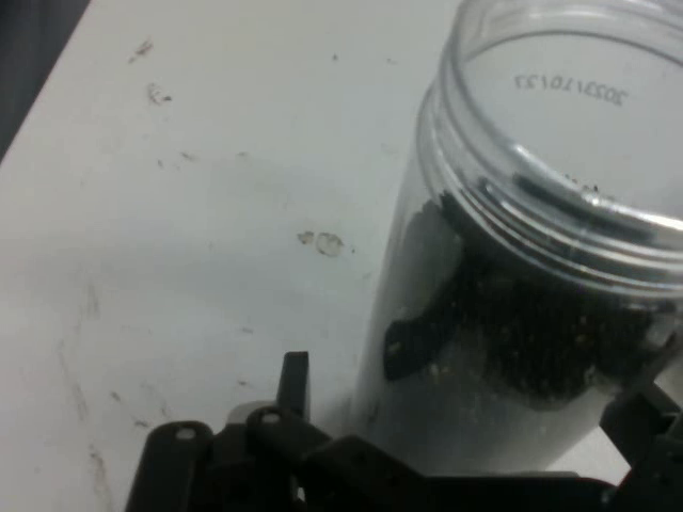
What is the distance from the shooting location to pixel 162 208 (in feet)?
0.944

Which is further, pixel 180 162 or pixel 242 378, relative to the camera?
pixel 180 162

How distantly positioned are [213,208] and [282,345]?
0.243 ft

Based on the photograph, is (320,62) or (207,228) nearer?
(207,228)

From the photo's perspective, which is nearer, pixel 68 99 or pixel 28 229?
pixel 28 229

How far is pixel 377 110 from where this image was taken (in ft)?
1.092

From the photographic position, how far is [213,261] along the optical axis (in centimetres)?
27.5

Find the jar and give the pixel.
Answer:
(533,245)

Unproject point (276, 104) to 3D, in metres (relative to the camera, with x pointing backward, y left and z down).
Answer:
(-0.329, 0.033, -0.078)

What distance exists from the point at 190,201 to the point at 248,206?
26 mm

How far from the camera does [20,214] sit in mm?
280

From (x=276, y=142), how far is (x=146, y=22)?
0.111 meters

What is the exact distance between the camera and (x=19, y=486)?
0.723 ft

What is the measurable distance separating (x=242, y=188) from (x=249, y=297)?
5.8 cm

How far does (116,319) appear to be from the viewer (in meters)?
0.257

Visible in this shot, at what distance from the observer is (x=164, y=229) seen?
11.08 inches

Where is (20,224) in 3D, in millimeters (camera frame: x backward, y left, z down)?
(-277, 136, -13)

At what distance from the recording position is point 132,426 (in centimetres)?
23.5
